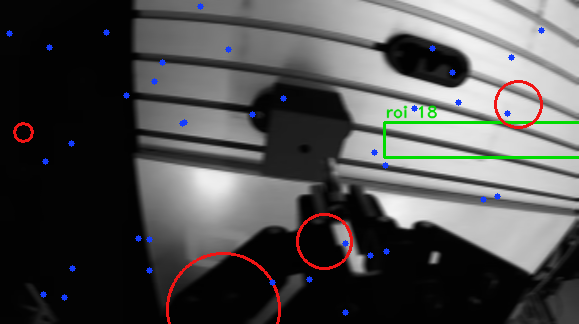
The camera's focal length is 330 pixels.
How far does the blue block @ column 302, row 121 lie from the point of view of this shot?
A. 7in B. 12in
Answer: B.
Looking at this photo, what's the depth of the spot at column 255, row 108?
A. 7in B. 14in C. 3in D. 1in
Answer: B.
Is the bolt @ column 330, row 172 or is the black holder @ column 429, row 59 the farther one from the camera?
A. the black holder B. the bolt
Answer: A.
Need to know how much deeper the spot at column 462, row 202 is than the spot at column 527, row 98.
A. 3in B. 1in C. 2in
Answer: A.
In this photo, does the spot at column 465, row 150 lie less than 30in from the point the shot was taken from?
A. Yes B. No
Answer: A.
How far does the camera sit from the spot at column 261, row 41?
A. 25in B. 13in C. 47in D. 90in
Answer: B.
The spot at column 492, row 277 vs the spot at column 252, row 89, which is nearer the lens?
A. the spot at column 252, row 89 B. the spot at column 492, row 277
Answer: B.
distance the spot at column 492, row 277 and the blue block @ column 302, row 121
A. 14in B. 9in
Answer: B.
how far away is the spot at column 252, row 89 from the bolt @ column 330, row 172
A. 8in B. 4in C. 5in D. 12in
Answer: A.
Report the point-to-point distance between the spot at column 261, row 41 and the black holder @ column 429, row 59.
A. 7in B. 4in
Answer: A.
